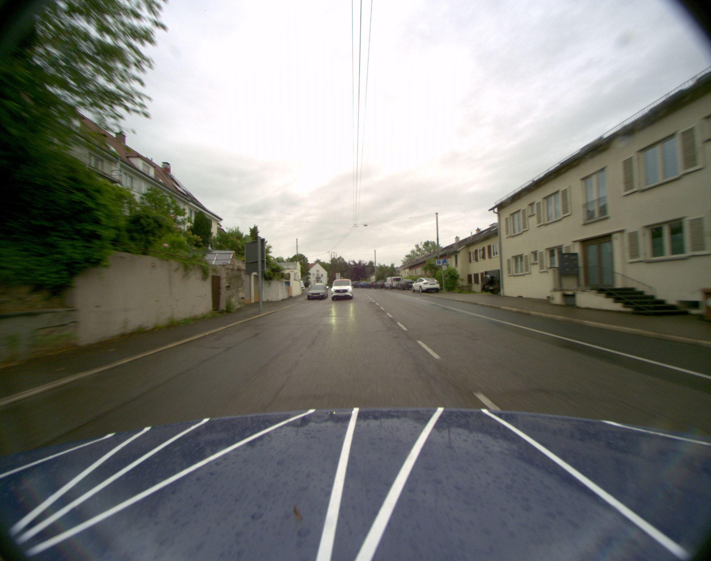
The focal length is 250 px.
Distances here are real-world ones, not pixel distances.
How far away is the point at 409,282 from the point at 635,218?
24.8 metres

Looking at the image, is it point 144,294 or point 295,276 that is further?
point 295,276

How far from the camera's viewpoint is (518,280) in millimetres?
16128

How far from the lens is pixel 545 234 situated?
13793mm

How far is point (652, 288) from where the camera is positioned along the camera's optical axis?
29.1 ft

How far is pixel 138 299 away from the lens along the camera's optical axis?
835cm

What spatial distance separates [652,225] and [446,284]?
1878cm

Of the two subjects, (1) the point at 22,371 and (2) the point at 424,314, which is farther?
(2) the point at 424,314

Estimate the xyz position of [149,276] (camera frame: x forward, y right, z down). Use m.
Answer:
(8.84, -7.33, -0.23)

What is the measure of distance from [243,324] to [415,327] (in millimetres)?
7342

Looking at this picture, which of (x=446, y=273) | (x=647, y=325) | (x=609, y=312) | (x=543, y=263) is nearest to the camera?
(x=647, y=325)

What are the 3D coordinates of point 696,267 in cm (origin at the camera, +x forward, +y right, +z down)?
(771, 1049, -48)

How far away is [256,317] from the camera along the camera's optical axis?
1290cm

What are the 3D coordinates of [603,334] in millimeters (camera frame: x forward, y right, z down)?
(7059, 6970, 1440)

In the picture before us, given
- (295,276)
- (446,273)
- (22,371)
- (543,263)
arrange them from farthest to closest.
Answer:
(295,276) → (446,273) → (543,263) → (22,371)

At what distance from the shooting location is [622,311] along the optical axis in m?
8.67

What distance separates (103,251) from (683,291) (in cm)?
1761

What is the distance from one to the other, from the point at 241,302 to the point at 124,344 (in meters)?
8.65

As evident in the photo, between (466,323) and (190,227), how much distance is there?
2986cm

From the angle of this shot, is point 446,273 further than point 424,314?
Yes

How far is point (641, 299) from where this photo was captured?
9.20 m

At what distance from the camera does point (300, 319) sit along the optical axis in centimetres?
1196

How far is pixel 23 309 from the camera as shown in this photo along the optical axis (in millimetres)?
5716
